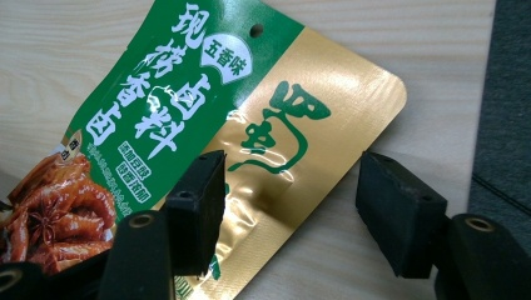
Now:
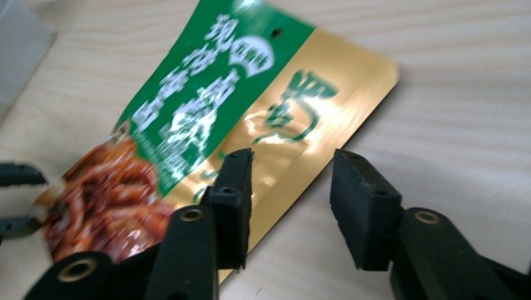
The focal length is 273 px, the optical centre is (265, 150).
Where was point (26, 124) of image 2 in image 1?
out of view
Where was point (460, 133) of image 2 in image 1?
[357, 34]
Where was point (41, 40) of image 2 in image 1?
out of view
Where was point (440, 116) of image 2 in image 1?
[343, 23]
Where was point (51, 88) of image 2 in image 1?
out of view
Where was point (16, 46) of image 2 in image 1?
out of view
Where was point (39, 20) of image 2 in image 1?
out of view
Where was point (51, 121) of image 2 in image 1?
out of view
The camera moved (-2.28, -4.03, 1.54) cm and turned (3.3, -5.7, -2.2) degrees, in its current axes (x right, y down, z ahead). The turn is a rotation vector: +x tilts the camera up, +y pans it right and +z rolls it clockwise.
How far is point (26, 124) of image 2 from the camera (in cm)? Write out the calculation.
Match in image 1: out of view, so can't triangulate
Depth by eye ≈ 29.3 cm
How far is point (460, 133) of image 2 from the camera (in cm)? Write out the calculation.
Match in image 1: (357, 34)
Lens distortion: small
With the camera's turn undone = (357, 34) rotated by (-3.3, 5.7, 2.2) degrees = (390, 52)
Parallax in y = 52 − 133 = -81 px
Pixels from centre = 52 − 150 = -98 px
Depth = (focal length × move down − pixels from centre × move ahead) / parallax = (273 × (-4.03) − (-98) × 1.54) / (-81) = (-1100.19 − (-150.92)) / (-81) = -949.27 / (-81) = 11.7 cm
